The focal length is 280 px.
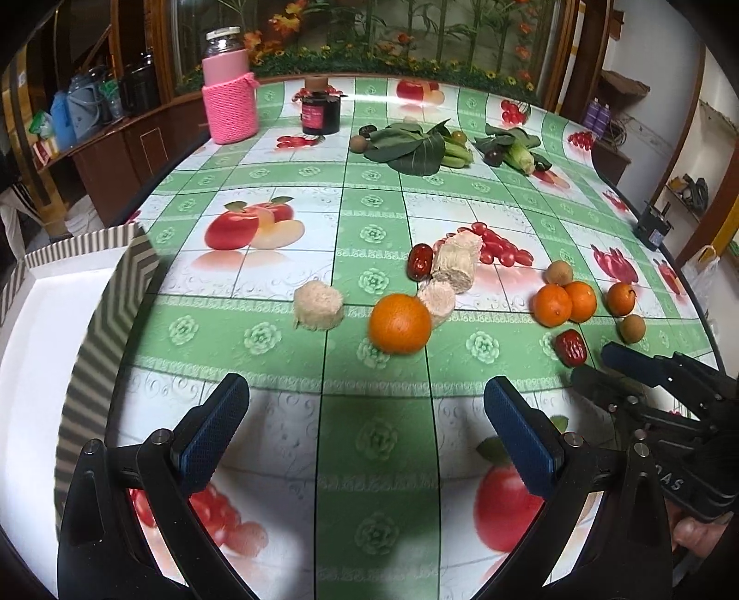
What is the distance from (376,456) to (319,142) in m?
0.371

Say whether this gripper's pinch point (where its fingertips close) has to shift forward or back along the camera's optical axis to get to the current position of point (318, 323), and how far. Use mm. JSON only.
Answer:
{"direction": "forward", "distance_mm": 32}

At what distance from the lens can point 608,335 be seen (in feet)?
0.585

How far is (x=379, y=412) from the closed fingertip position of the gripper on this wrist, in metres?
0.025

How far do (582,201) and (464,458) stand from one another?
0.421 meters

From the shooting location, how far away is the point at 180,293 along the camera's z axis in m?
0.176

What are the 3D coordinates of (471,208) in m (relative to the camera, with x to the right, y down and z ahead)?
(0.105, -0.094, 0.261)

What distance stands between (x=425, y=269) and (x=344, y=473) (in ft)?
0.438

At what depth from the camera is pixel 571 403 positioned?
0.465 feet

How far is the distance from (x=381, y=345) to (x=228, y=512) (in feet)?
0.391

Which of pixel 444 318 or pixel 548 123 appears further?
pixel 548 123

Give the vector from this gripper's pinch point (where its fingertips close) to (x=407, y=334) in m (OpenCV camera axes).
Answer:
(0.021, -0.019, 0.011)

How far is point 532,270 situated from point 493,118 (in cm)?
41.7

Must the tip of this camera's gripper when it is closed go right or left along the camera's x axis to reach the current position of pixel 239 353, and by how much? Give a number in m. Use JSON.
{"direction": "left", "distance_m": 0.074}

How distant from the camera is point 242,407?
0.104 metres

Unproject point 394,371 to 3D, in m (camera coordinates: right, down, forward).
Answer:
(0.015, 0.038, 0.155)

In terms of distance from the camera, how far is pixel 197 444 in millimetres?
66

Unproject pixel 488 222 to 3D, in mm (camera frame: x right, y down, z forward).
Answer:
(117, -77, 249)

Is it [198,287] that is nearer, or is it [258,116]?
[198,287]

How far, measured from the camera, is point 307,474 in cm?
11.6

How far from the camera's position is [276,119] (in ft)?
1.365

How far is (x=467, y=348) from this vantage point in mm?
166

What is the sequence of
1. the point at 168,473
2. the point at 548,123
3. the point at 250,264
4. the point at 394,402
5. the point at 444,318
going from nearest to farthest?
1. the point at 168,473
2. the point at 394,402
3. the point at 444,318
4. the point at 250,264
5. the point at 548,123

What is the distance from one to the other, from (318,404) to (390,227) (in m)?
0.152

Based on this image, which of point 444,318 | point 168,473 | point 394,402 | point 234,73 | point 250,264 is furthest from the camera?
point 234,73

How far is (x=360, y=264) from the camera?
203mm

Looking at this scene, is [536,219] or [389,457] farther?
[536,219]
